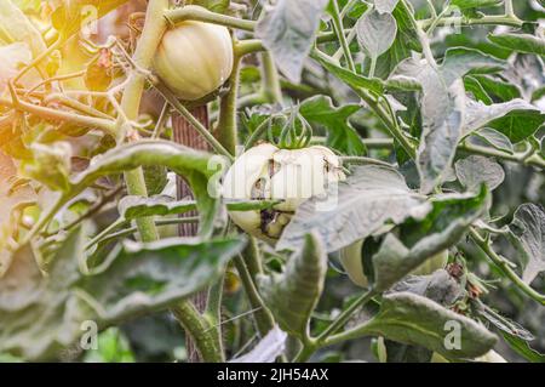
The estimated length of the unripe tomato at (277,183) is 7.1 cm.
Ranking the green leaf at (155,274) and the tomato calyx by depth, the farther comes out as the tomato calyx.
